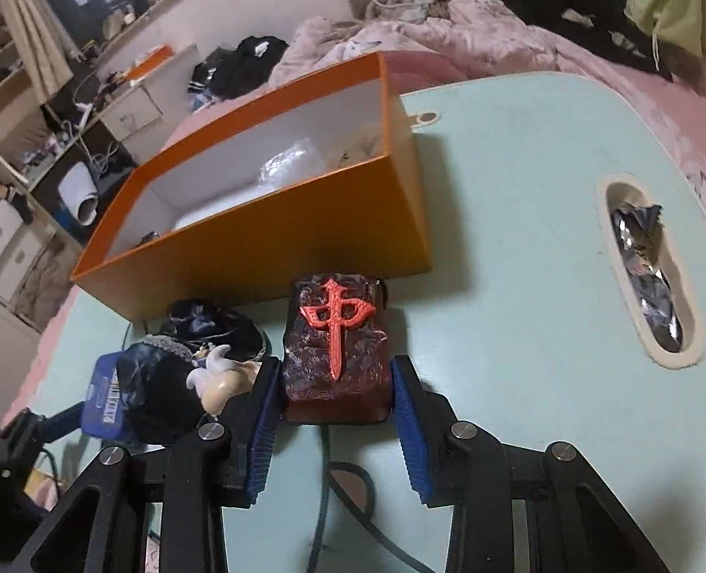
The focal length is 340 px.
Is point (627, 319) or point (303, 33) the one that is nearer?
point (627, 319)

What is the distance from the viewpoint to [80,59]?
1.143 m

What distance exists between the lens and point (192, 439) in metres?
0.071

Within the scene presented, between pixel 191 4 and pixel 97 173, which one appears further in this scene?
pixel 97 173

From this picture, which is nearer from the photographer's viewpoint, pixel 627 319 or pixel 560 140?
pixel 627 319

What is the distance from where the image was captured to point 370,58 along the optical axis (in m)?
0.184

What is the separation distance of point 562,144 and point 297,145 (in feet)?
0.614

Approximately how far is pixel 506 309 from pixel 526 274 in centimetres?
2.1

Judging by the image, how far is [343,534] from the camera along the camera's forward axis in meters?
0.106

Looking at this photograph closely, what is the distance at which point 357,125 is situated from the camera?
221 mm

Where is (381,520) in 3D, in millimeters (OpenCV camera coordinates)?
(12, 87, 106)

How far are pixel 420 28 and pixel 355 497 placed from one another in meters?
0.680

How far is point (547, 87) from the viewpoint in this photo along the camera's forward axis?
21.2 centimetres

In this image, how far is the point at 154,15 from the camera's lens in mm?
1014

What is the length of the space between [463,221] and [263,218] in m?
0.102

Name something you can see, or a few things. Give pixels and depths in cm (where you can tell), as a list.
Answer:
- black cable (335, 539)
- dark red-brown block (335, 345): 11.5 cm
- orange box (280, 240): 14.7 cm

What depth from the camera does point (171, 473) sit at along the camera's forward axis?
0.059 metres

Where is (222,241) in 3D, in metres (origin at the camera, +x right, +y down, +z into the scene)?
(-0.059, -0.021, 0.148)
